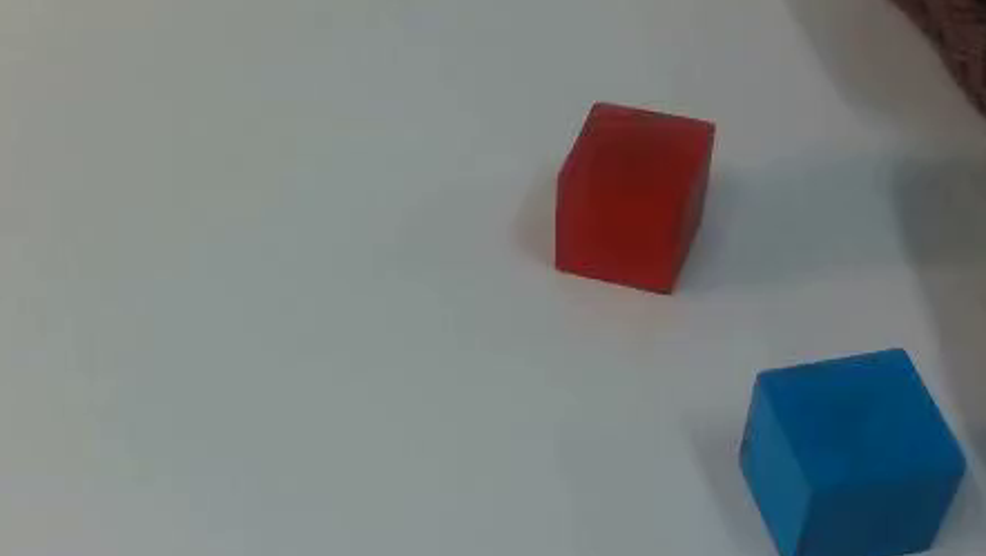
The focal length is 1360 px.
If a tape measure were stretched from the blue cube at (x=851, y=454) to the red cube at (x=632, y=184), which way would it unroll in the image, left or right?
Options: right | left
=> left
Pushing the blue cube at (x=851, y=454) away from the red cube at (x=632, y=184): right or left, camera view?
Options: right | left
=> right
